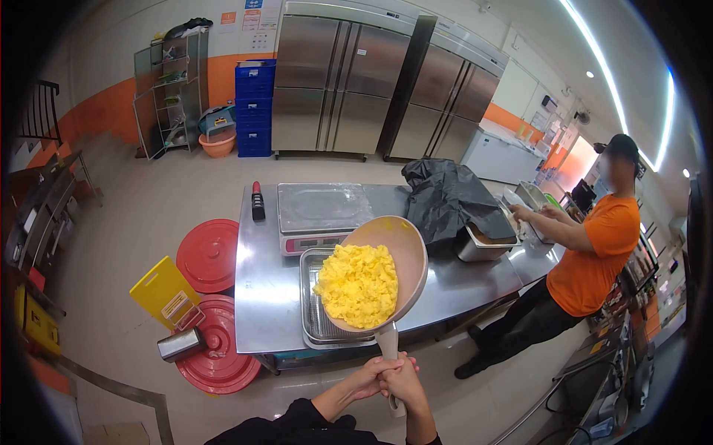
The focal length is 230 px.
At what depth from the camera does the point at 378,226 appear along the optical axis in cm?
61.8

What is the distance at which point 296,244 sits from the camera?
0.697 metres

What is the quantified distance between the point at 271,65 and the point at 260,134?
80.3 cm

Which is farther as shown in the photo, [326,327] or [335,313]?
[326,327]

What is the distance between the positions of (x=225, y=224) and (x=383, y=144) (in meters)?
2.007

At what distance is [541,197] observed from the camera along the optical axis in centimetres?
143.4

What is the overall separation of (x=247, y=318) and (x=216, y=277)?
25.97 inches

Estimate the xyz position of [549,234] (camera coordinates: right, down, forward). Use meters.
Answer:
(0.944, 0.018, 0.825)

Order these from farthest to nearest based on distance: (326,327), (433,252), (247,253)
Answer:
1. (433,252)
2. (247,253)
3. (326,327)

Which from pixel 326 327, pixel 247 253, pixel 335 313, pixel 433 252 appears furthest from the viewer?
pixel 433 252

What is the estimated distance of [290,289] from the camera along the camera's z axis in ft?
2.165

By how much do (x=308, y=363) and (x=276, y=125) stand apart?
7.223 feet

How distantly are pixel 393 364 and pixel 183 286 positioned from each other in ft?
2.861

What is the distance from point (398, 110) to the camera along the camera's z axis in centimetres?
225.1

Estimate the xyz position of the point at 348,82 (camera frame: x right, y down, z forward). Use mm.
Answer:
(-83, -1475, 1942)

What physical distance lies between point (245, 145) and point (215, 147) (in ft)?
1.293

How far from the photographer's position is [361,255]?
64.9 centimetres

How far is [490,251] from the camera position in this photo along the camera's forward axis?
873 mm

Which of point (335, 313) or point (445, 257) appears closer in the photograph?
point (335, 313)

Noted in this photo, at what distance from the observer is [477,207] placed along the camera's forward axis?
0.947m

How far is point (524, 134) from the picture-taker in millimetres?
3642

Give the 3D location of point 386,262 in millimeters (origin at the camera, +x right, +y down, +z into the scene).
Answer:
(75, 80, 571)

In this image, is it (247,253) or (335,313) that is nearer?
(335,313)
